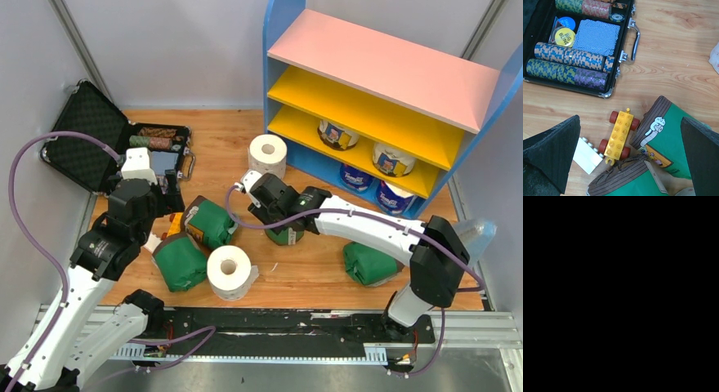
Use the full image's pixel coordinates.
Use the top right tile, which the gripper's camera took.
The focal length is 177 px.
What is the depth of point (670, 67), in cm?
44.2
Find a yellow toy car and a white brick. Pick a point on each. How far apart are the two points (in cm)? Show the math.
Yellow toy car: at (619, 135), depth ≈ 36.0 cm
White brick: at (587, 155), depth ≈ 34.4 cm
Difference across the image ≈ 7.0 cm
Depth difference = 36.0 - 34.4 = 1.6 cm
Distance = √(difference across the image² + depth difference²) = √(7.0² + 1.6²) = 7.2 cm
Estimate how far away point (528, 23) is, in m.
0.406
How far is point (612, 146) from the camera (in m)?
0.351
